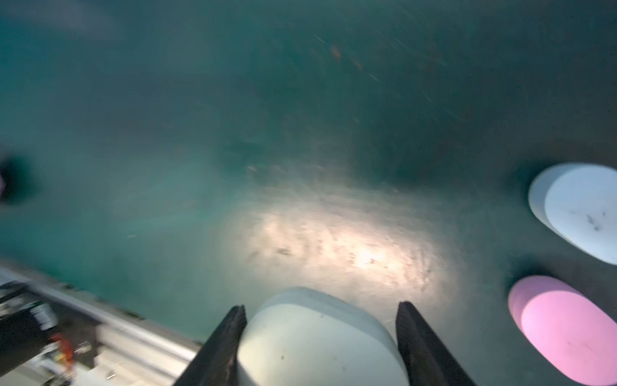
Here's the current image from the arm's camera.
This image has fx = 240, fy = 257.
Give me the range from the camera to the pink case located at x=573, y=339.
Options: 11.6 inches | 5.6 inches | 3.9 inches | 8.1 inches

5.6 inches

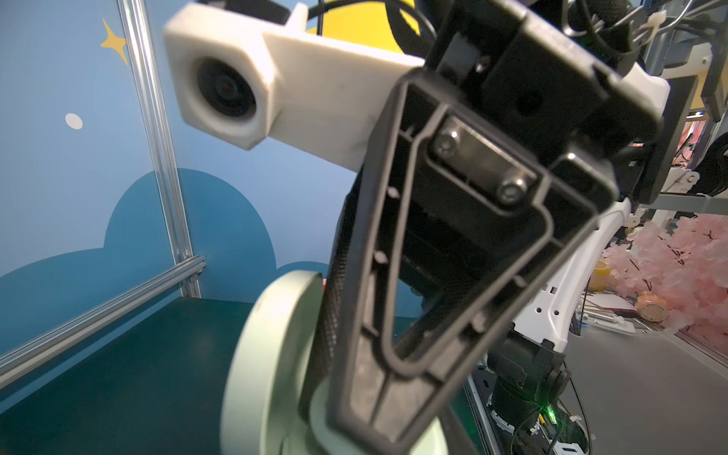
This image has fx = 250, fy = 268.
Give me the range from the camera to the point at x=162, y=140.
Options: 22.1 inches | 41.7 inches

22.1 inches

